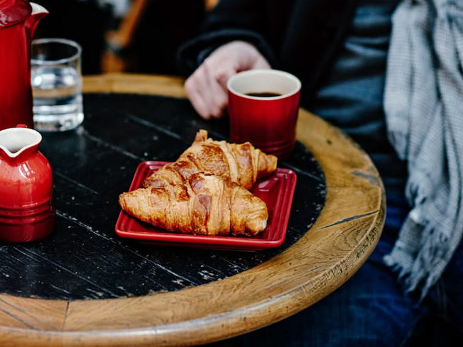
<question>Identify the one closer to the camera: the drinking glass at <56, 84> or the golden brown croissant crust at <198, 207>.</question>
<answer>the golden brown croissant crust</answer>
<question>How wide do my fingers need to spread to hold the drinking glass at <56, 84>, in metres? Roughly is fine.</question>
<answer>0.06 m</answer>
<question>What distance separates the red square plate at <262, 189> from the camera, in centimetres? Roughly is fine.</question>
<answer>116 cm</answer>
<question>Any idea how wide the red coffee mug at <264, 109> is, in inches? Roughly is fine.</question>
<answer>3 in</answer>
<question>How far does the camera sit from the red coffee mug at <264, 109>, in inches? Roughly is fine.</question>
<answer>47 in</answer>
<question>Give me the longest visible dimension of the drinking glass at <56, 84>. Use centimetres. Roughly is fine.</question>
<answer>11 cm</answer>
